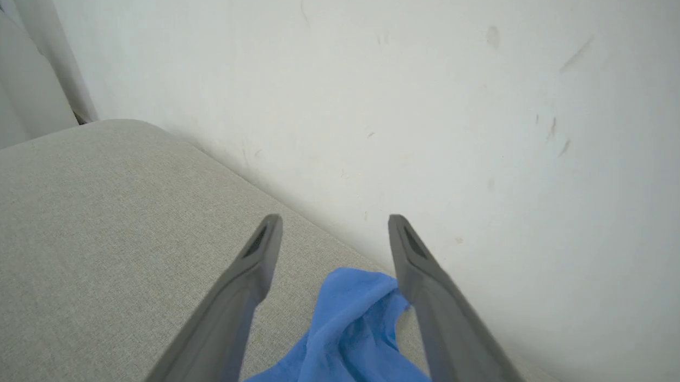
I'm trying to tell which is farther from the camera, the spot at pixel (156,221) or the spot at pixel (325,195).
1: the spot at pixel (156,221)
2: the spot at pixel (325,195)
2: the spot at pixel (325,195)
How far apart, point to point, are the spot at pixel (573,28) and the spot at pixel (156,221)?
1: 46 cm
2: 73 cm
1: 46 cm
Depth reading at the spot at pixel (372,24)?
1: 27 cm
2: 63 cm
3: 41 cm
1: 27 cm
